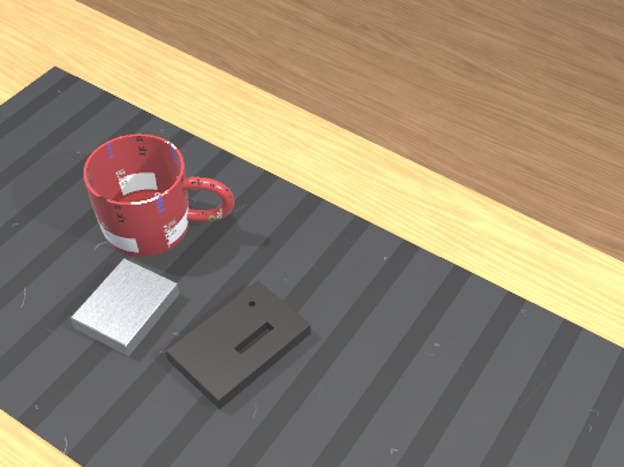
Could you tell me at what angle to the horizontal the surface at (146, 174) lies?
87°
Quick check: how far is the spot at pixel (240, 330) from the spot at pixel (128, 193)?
7 inches
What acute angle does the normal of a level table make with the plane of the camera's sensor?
49°
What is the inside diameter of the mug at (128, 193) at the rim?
3 inches
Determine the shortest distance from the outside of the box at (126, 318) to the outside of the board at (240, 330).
1 inch
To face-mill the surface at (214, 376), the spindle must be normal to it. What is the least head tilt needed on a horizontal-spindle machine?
90°
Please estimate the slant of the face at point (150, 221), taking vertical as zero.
1°
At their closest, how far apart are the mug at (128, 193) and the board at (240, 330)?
3 inches
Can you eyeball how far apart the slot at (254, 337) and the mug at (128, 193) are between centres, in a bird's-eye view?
6 inches
